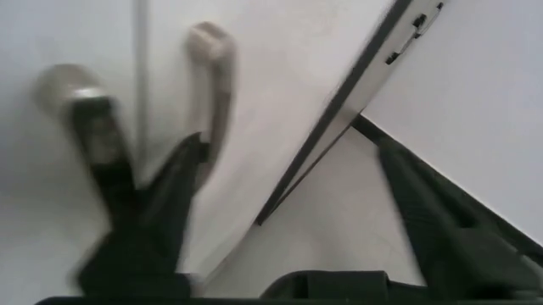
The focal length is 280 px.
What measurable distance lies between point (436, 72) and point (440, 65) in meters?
0.024

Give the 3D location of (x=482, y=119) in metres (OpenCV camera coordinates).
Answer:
(0.704, -0.121, 0.898)

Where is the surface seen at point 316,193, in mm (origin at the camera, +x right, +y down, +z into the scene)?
(160, 130, 959)

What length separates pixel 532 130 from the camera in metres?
0.830

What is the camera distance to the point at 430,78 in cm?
93.3

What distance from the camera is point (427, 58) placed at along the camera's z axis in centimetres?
90.6

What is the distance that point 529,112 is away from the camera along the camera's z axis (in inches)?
31.77

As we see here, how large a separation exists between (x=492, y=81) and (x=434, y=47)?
200 millimetres

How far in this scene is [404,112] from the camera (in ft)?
3.409

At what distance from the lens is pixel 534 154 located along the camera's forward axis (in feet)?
2.834

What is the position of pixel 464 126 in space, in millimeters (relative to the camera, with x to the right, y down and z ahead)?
(671, -103, 937)

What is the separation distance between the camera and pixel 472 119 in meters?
0.915

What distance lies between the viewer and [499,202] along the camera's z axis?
0.984 meters

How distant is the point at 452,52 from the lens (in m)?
0.857
